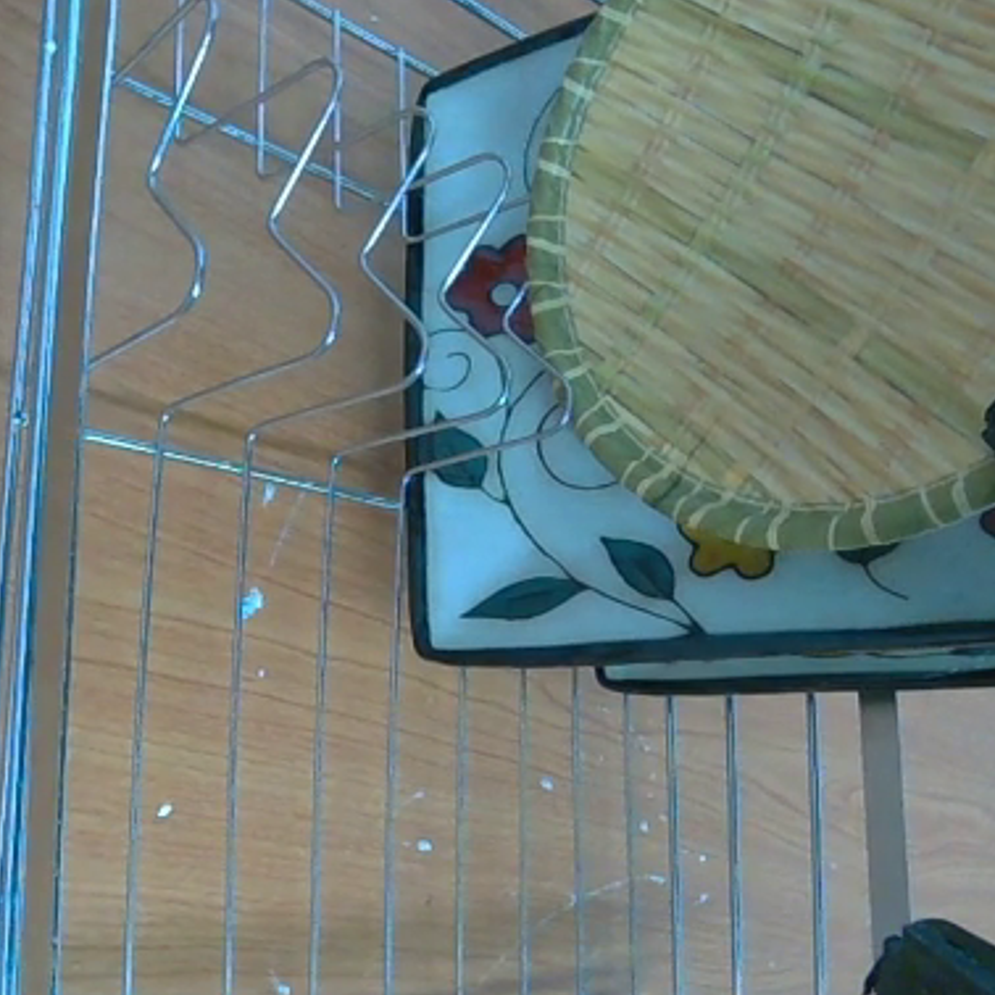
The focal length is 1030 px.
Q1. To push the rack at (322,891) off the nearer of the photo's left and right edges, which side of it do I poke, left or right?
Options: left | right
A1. right

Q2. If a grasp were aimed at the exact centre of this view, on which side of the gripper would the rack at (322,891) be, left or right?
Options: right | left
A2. left

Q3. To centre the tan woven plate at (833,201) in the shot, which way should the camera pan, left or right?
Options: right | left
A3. right

